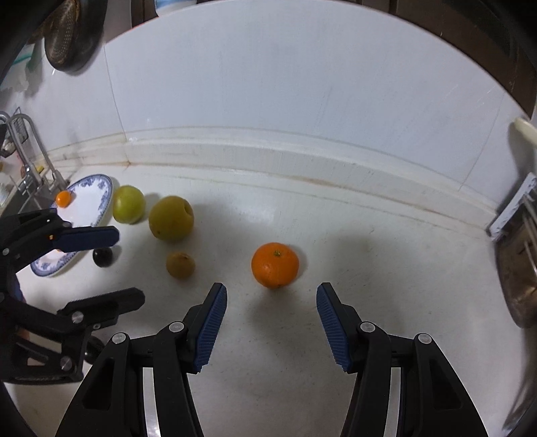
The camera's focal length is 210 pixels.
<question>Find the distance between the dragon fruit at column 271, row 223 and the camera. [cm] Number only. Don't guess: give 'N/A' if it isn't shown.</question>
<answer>N/A</answer>
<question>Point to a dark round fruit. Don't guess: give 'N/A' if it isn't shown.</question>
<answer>column 102, row 257</answer>
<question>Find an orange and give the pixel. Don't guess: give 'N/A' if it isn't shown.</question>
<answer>column 275, row 265</answer>
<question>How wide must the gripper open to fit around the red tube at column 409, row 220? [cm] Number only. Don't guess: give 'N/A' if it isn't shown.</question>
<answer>N/A</answer>
